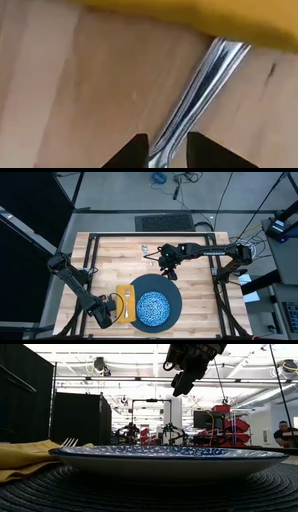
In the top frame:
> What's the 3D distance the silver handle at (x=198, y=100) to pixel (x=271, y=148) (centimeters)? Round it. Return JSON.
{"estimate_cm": 5}
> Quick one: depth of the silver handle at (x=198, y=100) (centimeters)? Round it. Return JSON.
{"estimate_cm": 14}
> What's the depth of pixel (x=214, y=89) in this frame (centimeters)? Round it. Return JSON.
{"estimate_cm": 14}
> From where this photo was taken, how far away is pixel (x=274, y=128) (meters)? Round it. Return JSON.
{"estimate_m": 0.16}
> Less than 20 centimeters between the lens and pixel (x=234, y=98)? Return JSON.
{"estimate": true}
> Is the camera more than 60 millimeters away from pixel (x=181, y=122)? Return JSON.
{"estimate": true}
